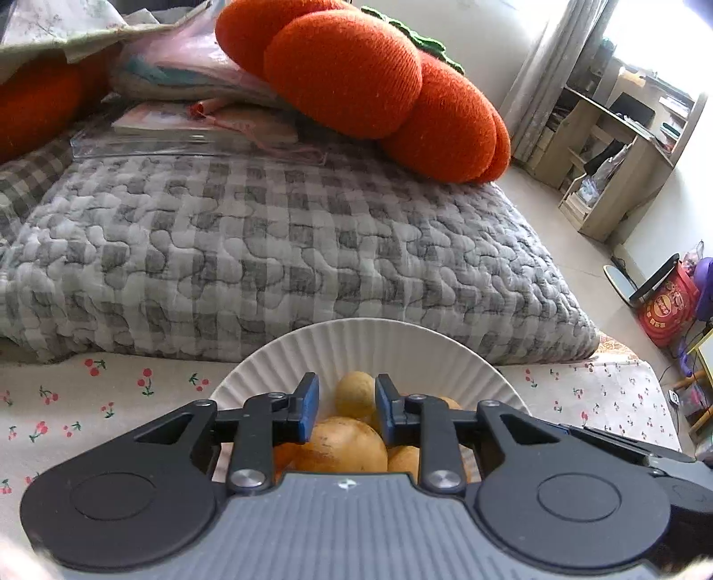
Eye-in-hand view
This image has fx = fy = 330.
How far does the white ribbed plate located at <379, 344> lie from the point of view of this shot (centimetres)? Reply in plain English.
In camera coordinates, the white ribbed plate located at <379, 344> has a depth of 20.3 centimetres.
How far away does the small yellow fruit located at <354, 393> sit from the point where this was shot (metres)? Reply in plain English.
From where the picture was taken, the small yellow fruit located at <354, 393> is about 0.172 metres away.
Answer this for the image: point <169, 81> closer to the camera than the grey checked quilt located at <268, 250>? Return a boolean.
false
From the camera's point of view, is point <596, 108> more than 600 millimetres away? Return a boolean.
true
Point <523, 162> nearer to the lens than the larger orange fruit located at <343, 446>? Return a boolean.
false
